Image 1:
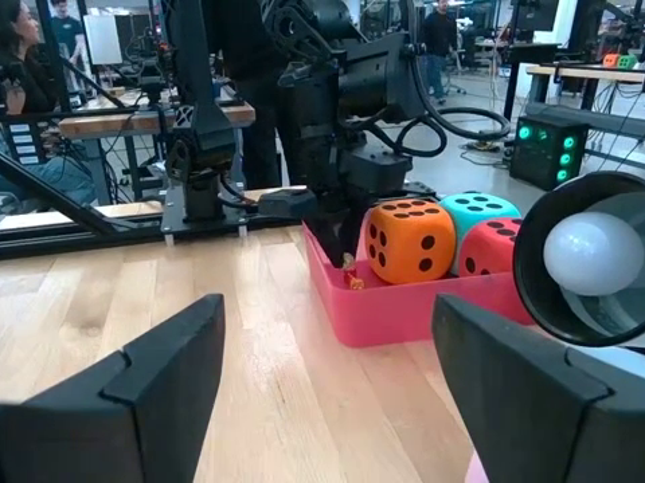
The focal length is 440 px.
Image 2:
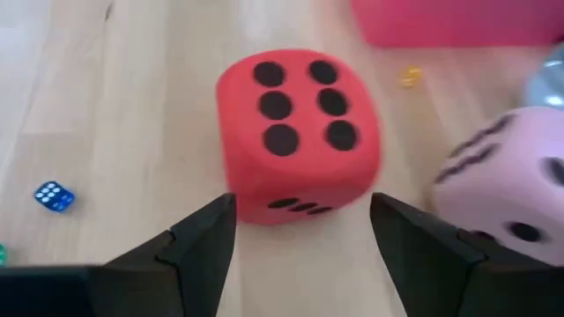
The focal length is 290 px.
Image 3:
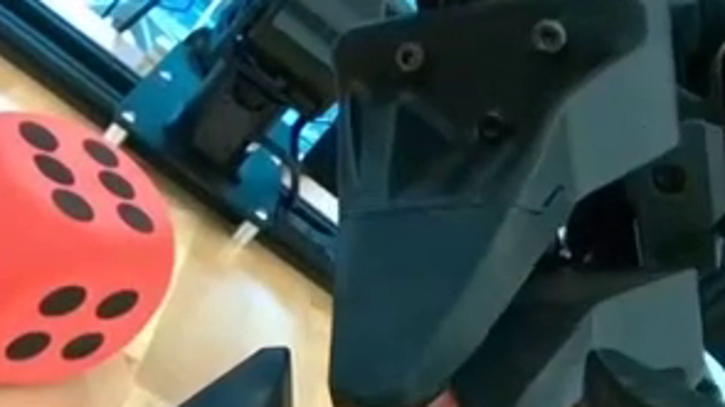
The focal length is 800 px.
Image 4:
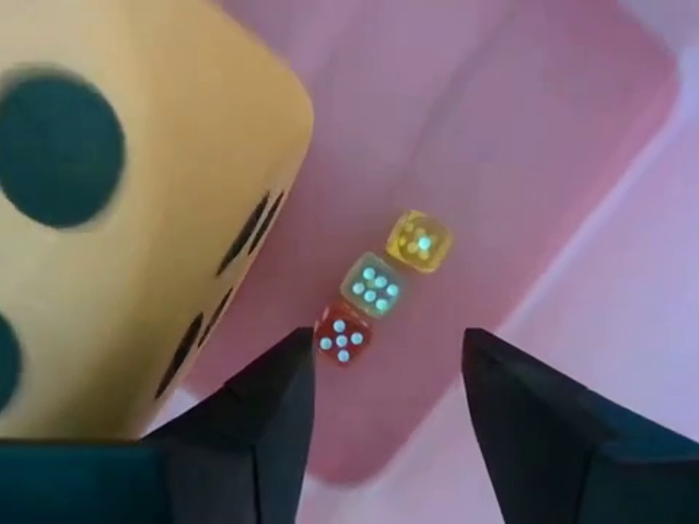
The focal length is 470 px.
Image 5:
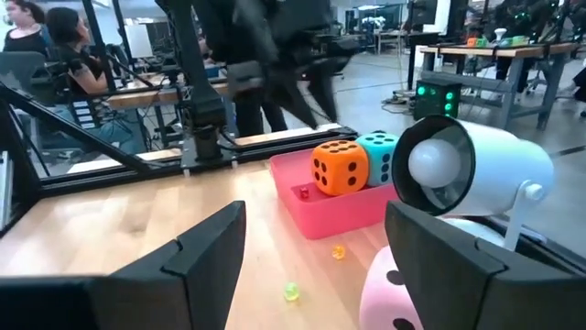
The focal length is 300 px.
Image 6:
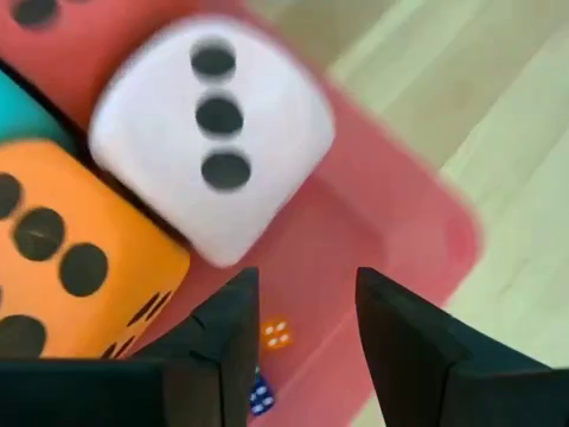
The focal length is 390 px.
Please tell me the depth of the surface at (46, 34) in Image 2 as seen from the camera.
Close to 23.4 cm.
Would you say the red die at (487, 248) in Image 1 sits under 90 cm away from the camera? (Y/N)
Y.
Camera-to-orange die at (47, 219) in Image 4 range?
Depth: 5.7 cm.
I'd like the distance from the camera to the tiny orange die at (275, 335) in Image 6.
I'd say 19.9 cm.
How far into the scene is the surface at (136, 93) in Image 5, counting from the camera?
That's 182.5 cm.
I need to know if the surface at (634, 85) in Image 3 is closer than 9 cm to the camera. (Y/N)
N.
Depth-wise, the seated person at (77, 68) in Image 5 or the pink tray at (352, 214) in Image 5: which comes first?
The pink tray is in front.
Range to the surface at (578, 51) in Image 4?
It's 13.8 cm away.
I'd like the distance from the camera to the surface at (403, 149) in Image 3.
It's about 13.2 cm away.
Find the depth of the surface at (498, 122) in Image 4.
Its depth is about 13.9 cm.
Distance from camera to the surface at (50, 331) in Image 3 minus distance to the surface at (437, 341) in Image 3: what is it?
Approximately 18.7 cm.
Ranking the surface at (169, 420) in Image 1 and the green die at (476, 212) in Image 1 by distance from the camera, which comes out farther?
I'd go with the green die at (476, 212) in Image 1.
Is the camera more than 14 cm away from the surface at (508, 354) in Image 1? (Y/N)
N.
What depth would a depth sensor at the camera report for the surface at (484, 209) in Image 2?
I'd estimate 16.7 cm.
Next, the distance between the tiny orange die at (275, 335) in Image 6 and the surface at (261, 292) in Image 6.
About 2.3 cm.
